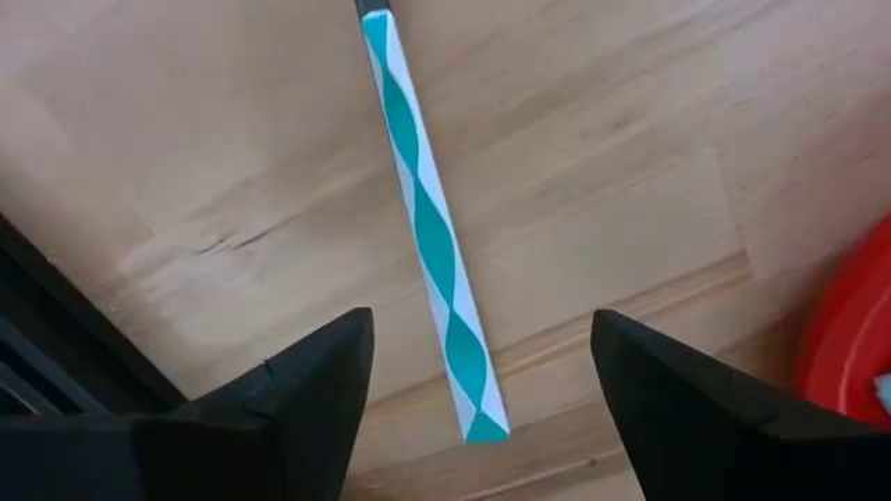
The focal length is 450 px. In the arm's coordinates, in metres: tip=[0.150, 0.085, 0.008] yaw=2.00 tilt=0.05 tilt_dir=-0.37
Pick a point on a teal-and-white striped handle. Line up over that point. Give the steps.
Teal-and-white striped handle: at (429, 228)
Where the gripper would land: (488, 311)
Gap right in the image ≈ -0.015 m
Gap up in the image ≈ 0.025 m
Image right, in the arm's axes = (cos(yaw), sin(yaw)) = (cos(2.00), sin(2.00)) = (-0.416, 0.909)
Image up, in the arm's axes = (-sin(yaw), cos(yaw)) = (-0.909, -0.416)
Move = gap right × image right + gap up × image up = -0.015 × (-0.416, 0.909) + 0.025 × (-0.909, -0.416) = (-0.016, -0.024) m
New position = tip + move = (0.150, 0.085) + (-0.016, -0.024) = (0.134, 0.061) m
Length of the move = √((-0.016)² + (-0.024)²) = 0.029 m
Already lined up (within 0.02 m)? 0.029 ≥ 0.02, so no
